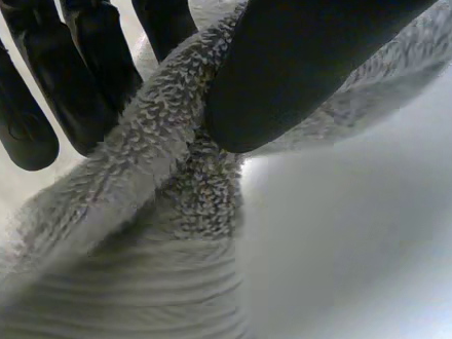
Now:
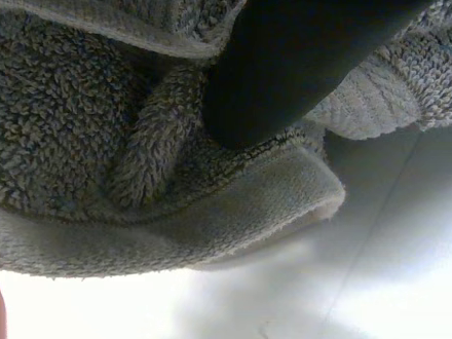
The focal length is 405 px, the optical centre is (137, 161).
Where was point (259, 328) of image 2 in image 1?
out of view
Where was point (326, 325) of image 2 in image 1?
out of view
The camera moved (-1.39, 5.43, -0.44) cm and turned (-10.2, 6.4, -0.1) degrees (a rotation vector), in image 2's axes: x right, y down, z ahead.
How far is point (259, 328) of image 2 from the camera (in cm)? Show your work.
Match in image 1: out of view, so can't triangulate
Depth ≈ 19.8 cm
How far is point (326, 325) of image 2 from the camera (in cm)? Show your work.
Match in image 1: out of view, so can't triangulate
Depth ≈ 17.8 cm
